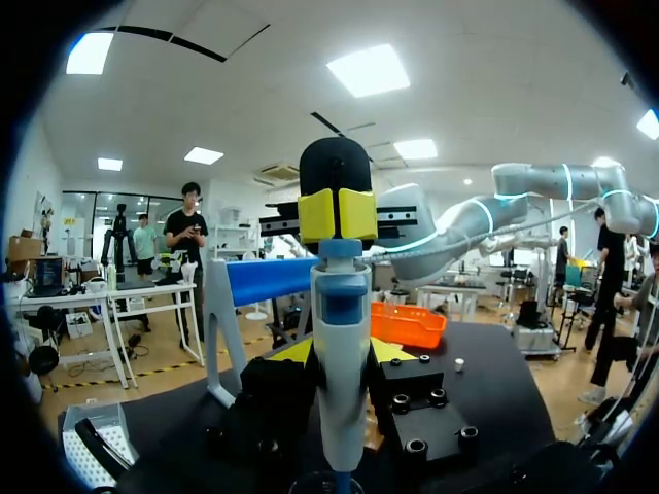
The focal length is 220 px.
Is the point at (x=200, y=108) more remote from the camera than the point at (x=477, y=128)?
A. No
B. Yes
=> A.
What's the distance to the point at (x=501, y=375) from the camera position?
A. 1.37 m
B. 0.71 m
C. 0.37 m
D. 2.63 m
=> C.
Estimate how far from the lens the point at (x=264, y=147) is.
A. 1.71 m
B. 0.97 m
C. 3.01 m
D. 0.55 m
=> C.
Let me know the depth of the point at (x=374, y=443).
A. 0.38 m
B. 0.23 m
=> B.
